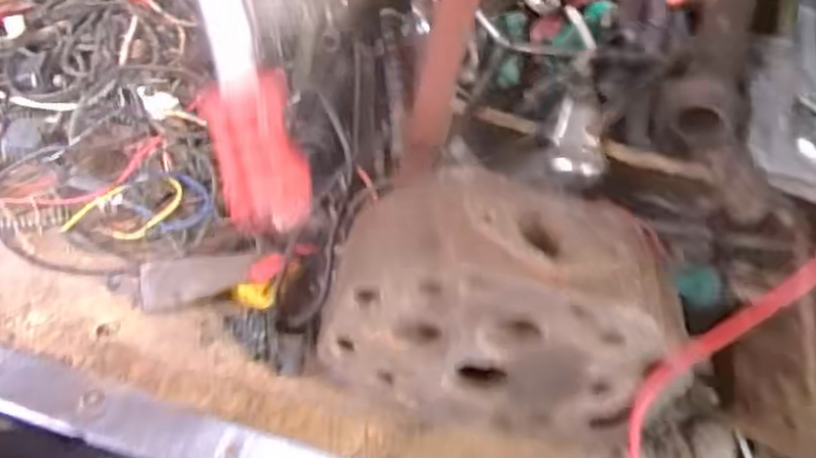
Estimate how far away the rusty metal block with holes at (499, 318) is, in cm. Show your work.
Endpoints: (336, 253), (680, 344)
Actual size: about 22.7 cm
Size in the image = sqrt((680 - 336)^2 + (344 - 253)^2) = 356 px
Focal length: about 770 px
Distance from the camera = focal length * actual size / size in the image = 770 * 22.7 / 356 = 49.1 cm
